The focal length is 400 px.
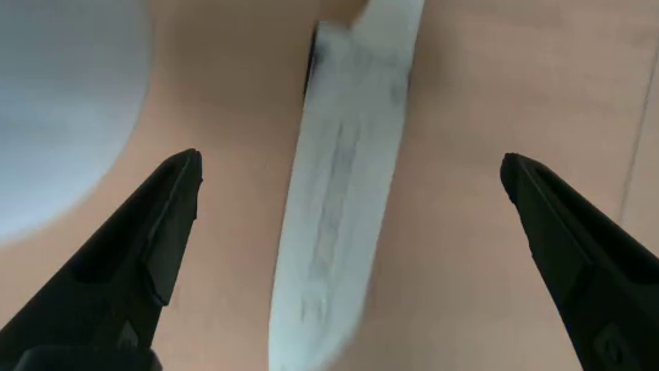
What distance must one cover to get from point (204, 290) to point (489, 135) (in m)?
0.14

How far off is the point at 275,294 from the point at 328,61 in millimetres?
104

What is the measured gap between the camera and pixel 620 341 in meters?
0.08

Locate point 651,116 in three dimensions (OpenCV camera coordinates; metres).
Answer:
(0.148, -0.032, 0.184)

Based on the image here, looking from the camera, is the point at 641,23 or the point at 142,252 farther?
the point at 641,23

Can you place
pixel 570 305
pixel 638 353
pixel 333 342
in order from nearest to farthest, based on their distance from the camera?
1. pixel 638 353
2. pixel 570 305
3. pixel 333 342

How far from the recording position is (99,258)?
0.08 metres

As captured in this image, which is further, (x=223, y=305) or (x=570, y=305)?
(x=223, y=305)

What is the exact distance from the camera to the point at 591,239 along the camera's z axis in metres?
0.09

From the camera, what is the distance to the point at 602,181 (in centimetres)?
18.2

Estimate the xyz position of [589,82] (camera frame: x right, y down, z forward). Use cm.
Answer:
(11.9, -4.7, 18.2)

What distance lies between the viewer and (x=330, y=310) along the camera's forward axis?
170mm

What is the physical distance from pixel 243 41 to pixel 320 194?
0.07m

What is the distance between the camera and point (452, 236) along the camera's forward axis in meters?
0.18

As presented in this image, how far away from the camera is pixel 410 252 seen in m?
0.18

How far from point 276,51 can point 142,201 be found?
4.05 inches

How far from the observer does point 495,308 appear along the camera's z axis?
0.18 m

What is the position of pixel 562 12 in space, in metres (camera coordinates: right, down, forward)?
(0.106, -0.079, 0.181)

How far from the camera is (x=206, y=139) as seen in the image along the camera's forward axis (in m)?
0.17

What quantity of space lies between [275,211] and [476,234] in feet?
0.29

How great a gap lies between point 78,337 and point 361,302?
127 mm

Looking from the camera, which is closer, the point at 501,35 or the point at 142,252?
the point at 142,252

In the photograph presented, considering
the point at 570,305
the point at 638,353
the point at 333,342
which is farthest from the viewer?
the point at 333,342
